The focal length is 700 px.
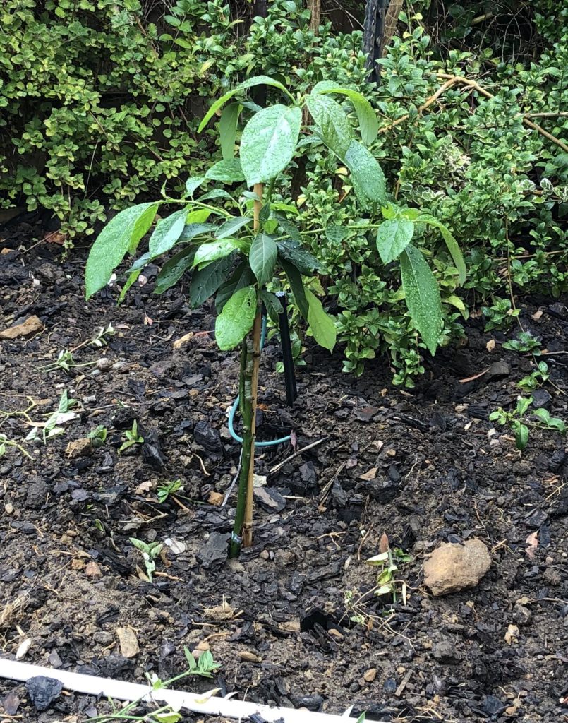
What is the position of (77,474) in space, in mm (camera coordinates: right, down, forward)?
(-646, 355, 2184)

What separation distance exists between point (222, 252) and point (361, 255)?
116cm

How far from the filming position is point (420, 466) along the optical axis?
7.44 feet

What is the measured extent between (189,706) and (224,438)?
3.29ft

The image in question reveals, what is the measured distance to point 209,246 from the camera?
4.57 ft

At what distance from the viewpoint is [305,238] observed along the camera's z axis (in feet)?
8.20

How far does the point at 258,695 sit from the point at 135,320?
1.97 metres

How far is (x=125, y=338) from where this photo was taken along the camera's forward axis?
3.04m

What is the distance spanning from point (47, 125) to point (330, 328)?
229 centimetres

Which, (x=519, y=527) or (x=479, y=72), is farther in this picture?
(x=479, y=72)

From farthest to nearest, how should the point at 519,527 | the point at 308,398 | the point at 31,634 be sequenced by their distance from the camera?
the point at 308,398
the point at 519,527
the point at 31,634

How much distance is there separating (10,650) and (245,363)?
2.84ft

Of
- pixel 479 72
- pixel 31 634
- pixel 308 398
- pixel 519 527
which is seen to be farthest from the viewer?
pixel 479 72

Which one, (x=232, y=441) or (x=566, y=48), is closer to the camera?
(x=232, y=441)

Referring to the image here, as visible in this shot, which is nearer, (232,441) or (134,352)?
(232,441)

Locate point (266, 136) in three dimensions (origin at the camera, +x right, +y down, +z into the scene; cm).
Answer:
(-3, -36, 112)

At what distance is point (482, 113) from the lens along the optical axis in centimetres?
257

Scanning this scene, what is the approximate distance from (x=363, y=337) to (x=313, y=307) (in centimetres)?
77

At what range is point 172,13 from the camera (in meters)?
3.67

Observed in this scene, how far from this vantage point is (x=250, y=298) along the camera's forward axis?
1.49 m

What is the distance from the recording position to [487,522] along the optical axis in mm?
2102

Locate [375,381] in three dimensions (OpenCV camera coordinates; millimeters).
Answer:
(343, 76, 2623)

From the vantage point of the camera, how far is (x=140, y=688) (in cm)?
153
